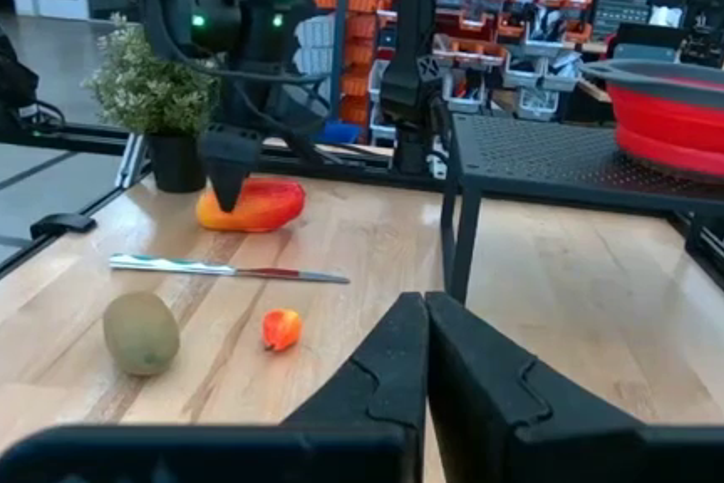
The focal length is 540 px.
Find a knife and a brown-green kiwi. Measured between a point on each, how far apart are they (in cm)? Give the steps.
Knife: at (124, 260), depth: about 51.7 cm
Brown-green kiwi: at (139, 321), depth: about 37.5 cm
Gap across the image: about 8.0 cm
Depth gap = 51.7 - 37.5 = 14.2 cm
Distance = sqrt(gap across the image^2 + depth gap^2) = sqrt(8.0^2 + 14.2^2) = 16.3 cm
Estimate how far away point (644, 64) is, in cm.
56.5
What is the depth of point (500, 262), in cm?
59.3
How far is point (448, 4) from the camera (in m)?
2.251
